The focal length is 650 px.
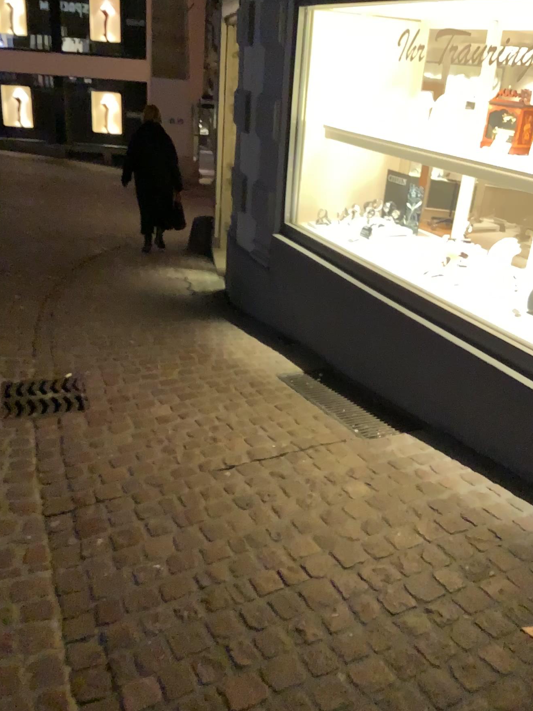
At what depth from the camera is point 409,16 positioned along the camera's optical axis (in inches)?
133

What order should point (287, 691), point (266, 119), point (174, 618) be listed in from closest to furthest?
point (287, 691)
point (174, 618)
point (266, 119)

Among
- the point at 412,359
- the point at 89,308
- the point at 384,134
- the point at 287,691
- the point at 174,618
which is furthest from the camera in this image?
the point at 89,308

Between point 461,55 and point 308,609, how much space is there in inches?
86.8

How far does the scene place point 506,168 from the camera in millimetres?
2744

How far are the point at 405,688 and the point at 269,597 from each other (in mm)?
451

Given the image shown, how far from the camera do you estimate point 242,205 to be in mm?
4723

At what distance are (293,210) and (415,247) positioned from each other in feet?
2.84

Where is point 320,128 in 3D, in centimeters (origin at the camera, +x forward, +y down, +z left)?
(401, -141, -34)

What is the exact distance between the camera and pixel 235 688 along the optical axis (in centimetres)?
156

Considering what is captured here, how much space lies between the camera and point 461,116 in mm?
3368

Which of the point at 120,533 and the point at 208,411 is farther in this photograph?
the point at 208,411

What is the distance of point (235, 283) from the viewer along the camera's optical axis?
4.90 metres

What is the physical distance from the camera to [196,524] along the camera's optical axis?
219 centimetres

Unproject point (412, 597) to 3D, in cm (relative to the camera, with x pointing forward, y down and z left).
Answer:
(184, 68, -41)

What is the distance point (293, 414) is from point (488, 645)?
1.51 m

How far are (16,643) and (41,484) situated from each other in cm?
81

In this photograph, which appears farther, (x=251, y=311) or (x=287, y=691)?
(x=251, y=311)

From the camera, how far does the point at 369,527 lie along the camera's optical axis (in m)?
2.17

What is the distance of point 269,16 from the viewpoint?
3.95m

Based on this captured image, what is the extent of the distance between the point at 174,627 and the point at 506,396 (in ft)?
4.90

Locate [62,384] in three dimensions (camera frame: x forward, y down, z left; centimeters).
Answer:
(334, 15, 104)
